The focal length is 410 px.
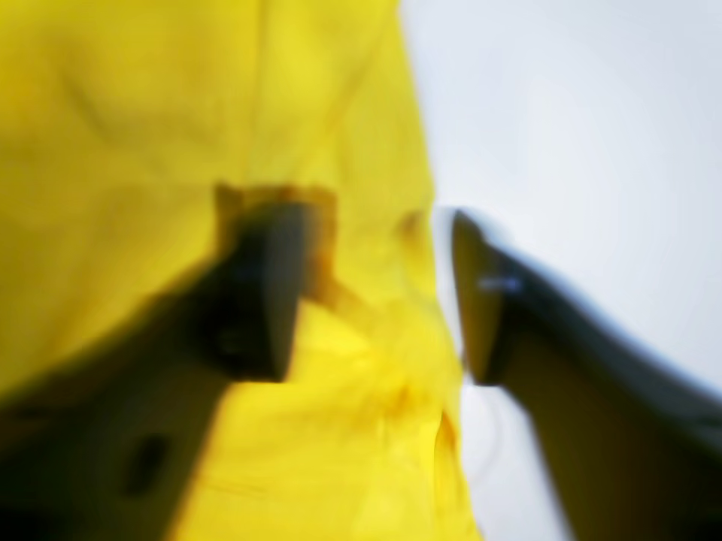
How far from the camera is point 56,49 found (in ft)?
0.38

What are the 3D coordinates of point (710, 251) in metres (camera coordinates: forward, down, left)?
(0.181, -0.009, -0.158)

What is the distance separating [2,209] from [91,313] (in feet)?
0.12

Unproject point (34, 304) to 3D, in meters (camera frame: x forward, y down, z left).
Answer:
(0.126, 0.010, 0.098)

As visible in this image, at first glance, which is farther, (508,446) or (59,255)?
(508,446)

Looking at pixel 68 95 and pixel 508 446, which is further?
pixel 508 446

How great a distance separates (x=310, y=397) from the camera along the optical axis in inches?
6.00

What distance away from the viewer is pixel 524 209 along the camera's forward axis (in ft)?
0.52

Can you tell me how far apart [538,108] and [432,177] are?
4.7cm

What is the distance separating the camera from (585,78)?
148 mm

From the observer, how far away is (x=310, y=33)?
4.88 inches

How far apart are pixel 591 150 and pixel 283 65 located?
0.12 m

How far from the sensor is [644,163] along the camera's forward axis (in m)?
0.16

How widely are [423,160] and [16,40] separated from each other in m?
0.12

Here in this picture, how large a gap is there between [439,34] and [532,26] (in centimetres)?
3.4

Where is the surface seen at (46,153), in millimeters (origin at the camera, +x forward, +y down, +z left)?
(117, -33, 88)

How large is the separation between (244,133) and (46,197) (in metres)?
0.06

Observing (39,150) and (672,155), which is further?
(672,155)

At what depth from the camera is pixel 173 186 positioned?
4.88 inches

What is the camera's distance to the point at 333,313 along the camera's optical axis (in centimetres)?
14.4

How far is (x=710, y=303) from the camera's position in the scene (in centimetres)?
19.1
